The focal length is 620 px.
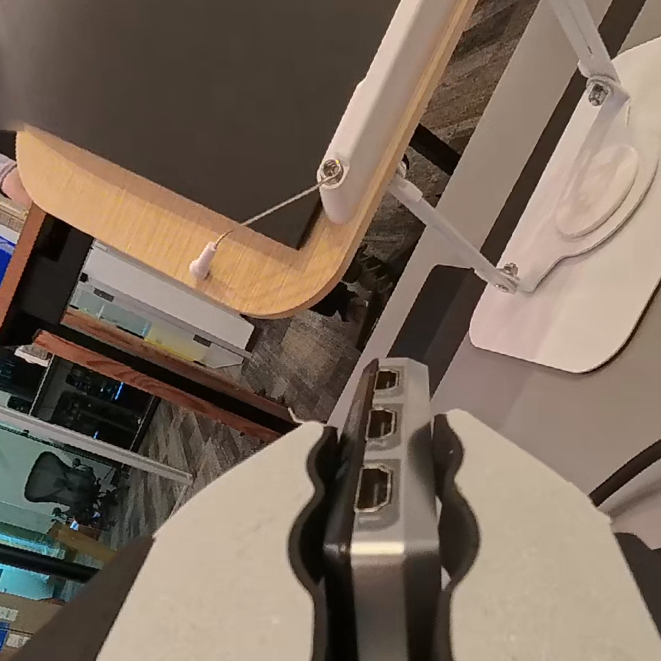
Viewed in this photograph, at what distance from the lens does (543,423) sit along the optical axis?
0.364 m

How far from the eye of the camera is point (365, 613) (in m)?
0.081

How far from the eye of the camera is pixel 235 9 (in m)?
0.374

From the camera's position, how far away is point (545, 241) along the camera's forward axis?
44.5 cm

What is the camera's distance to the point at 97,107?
0.402 metres

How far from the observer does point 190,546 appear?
8.7 cm
